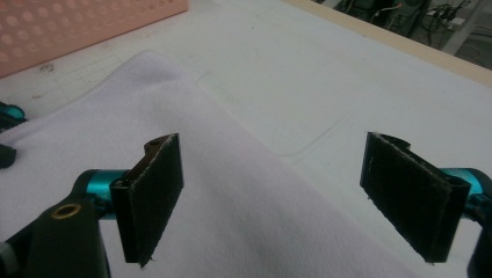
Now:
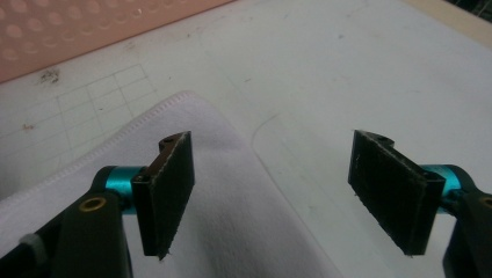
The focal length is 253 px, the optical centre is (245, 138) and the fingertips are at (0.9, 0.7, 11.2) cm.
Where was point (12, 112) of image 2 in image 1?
[21, 90]
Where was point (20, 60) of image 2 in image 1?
[25, 56]
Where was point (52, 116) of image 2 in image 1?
[53, 89]
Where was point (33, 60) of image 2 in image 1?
[34, 56]
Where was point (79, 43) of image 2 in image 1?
[67, 44]
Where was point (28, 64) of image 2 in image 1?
[30, 59]
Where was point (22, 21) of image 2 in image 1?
[29, 27]
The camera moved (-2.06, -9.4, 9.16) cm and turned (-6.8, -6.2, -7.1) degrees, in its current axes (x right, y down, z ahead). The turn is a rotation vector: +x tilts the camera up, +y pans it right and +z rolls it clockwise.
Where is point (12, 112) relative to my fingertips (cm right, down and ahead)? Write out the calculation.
In image 1: (21, 90)
Lens distortion: small
Corrected for the turn = (21, 90) rotated by (6.8, 6.2, 7.1) degrees = (68, 39)
Shift in y = 39 - 112 = -73 px
Pixels from centre = 39 - 138 = -99 px
Depth = (focal length * move down - pixels from centre * move ahead) / shift = (253 * (-9.4) - (-99) * 9.16) / (-73) = (-2378.2 - (-906.84)) / (-73) = -1471.36 / (-73) = 20.2 cm
Right of the camera ~ -18.8 cm
Down from the camera ~ -2.1 cm
From the fingertips = (right, down, depth) - fingertips = (-18.8, -2.1, 20.2) - (0.9, 0.7, 11.2) = (-19.7, -2.8, 9.0) cm
Would closing now pinch that exact spot? no
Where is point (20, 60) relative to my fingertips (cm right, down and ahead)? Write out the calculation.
In image 1: (25, 56)
Lens distortion: small
Corrected for the turn = (25, 56) rotated by (6.8, 6.2, 7.1) degrees = (72, 5)
Shift in y = 5 - 60 = -55 px
Pixels from centre = 5 - 138 = -133 px
Depth = (focal length * move down - pixels from centre * move ahead) / shift = (253 * (-9.4) - (-133) * 9.16) / (-55) = (-2378.2 - (-1218.28)) / (-55) = -1159.92 / (-55) = 21.1 cm
Right of the camera ~ -19.0 cm
Down from the camera ~ -6.6 cm
From the fingertips = (right, down, depth) - fingertips = (-19.0, -6.6, 21.1) - (0.9, 0.7, 11.2) = (-19.9, -7.3, 9.9) cm
Would closing now pinch that exact spot? no
